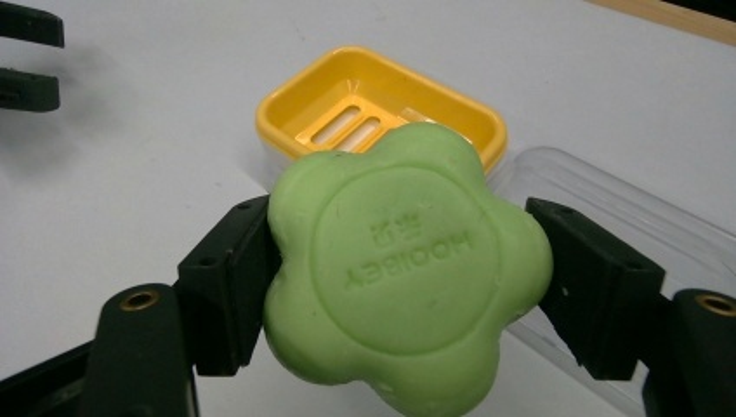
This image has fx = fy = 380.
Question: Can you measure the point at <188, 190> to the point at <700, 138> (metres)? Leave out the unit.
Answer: 0.330

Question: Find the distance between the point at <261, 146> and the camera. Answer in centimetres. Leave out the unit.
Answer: 25.4

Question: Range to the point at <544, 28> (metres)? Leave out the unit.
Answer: 0.312

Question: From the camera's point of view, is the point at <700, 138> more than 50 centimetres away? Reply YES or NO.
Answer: NO.

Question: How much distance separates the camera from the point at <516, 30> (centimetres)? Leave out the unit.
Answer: 31.2

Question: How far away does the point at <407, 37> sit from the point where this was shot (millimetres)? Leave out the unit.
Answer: 313

